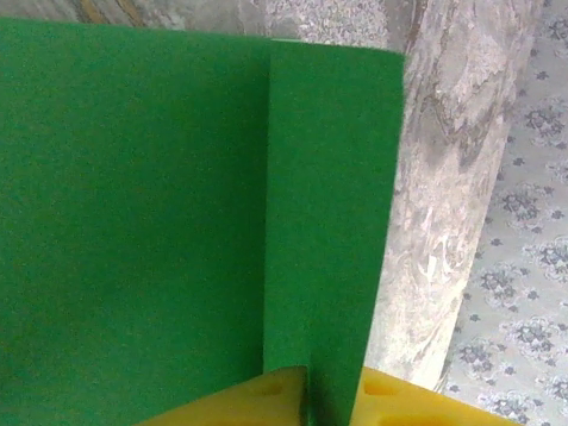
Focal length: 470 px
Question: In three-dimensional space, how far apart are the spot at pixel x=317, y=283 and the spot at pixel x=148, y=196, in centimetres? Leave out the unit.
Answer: 4.1

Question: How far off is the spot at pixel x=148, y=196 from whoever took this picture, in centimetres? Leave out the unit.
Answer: 9.8

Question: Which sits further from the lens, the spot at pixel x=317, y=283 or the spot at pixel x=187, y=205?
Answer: spot at pixel x=187, y=205

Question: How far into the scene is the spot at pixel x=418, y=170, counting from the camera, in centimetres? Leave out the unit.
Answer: 26.9

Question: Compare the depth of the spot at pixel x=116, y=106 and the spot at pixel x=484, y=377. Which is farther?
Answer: spot at pixel x=484, y=377

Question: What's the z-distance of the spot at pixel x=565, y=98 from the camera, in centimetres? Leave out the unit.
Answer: 58.1

